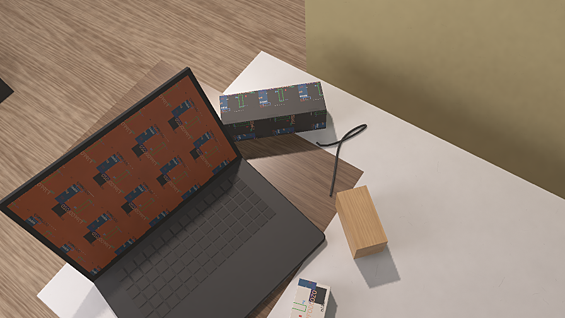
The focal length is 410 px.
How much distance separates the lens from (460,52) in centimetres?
83.3

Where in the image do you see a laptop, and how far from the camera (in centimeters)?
[166,212], 71.0 centimeters

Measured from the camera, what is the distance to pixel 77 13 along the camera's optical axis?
230.4cm

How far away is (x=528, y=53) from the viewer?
745 mm

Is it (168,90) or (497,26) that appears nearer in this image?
(168,90)

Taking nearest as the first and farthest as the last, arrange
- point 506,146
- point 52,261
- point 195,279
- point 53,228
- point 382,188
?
point 53,228 < point 195,279 < point 382,188 < point 506,146 < point 52,261

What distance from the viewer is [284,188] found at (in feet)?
2.437

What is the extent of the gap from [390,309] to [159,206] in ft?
1.345

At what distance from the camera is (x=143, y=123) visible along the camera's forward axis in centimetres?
62.8

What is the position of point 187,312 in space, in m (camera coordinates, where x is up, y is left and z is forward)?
(-0.240, 0.148, 0.640)

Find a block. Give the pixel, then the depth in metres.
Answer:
(360, 222), 0.644 metres

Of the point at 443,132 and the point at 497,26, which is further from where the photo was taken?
the point at 443,132

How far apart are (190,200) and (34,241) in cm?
128.6

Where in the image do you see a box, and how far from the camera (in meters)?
[273,111], 0.748 meters

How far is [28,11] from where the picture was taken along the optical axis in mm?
2342

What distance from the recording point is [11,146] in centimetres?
189.9

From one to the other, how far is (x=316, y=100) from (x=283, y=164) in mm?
134

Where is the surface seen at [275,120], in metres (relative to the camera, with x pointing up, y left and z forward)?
(0.070, 0.013, 0.752)

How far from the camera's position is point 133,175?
648 mm

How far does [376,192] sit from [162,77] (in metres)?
0.515
